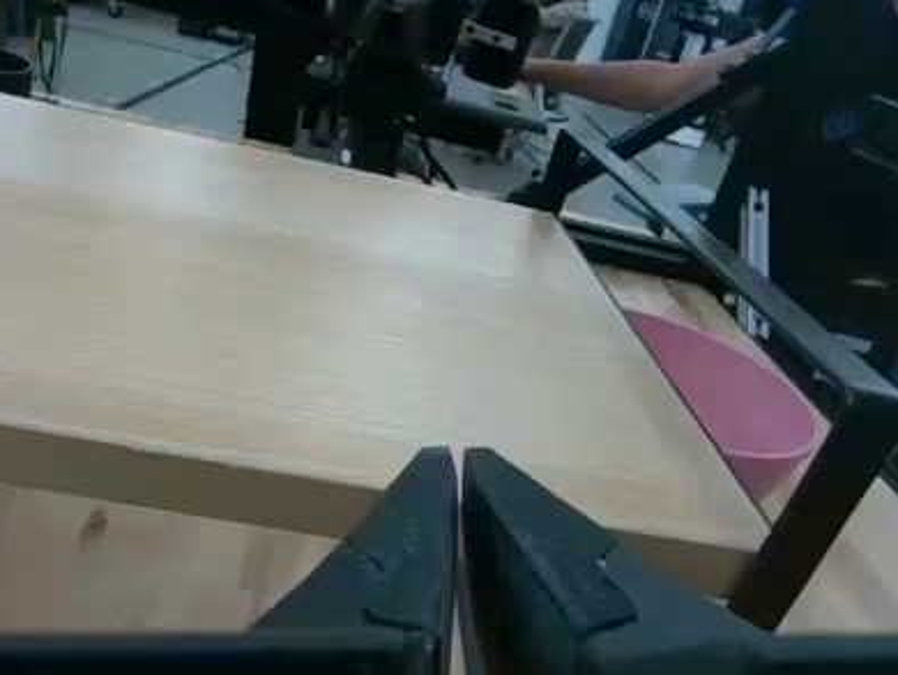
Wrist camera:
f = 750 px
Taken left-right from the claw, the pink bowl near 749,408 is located 19cm to the right.
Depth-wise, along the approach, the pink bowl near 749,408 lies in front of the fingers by 28cm.
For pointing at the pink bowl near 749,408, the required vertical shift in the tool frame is down.
